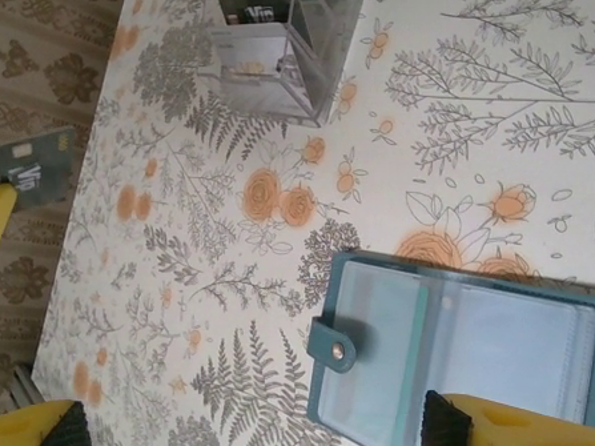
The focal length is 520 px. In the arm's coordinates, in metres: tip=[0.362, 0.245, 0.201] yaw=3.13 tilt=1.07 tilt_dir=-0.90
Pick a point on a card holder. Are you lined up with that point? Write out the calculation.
Card holder: at (473, 350)
Going straight down, the gripper lands at: (589, 397)
Gap right in the picture ≈ -0.043 m
Gap up in the picture ≈ 0.022 m
Picture right, in the arm's axes = (cos(yaw), sin(yaw)) = (cos(3.13), sin(3.13)) = (-1.000, 0.012)
Picture up, in the arm's axes = (-sin(yaw), cos(yaw)) = (-0.012, -1.000)
Move = gap right · picture right + gap up · picture up = -0.043 · (-1.000, 0.012) + 0.022 · (-0.012, -1.000) = (0.043, -0.023) m
Target = tip + move = (0.362, 0.245) + (0.043, -0.023) = (0.405, 0.222) m
Distance to move = √(0.043² + (-0.023)²) = 0.049 m
Lined up (within 0.02 m)? 0.049 ≥ 0.02, so no
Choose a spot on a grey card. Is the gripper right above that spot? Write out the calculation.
Grey card: at (27, 168)
Going straight down, the gripper lands at: (589, 397)
Gap right in the picture ≈ -0.196 m
Gap up in the picture ≈ 0.121 m
Picture right, in the arm's axes = (cos(yaw), sin(yaw)) = (cos(3.13), sin(3.13)) = (-1.000, 0.012)
Picture up, in the arm's axes = (-sin(yaw), cos(yaw)) = (-0.012, -1.000)
Move = gap right · picture right + gap up · picture up = -0.196 · (-1.000, 0.012) + 0.121 · (-0.012, -1.000) = (0.195, -0.123) m
Target = tip + move = (0.362, 0.245) + (0.195, -0.123) = (0.557, 0.122) m
Distance to move = √(0.195² + (-0.123)²) = 0.231 m
Lined up (within 0.02 m)? 0.231 ≥ 0.02, so no
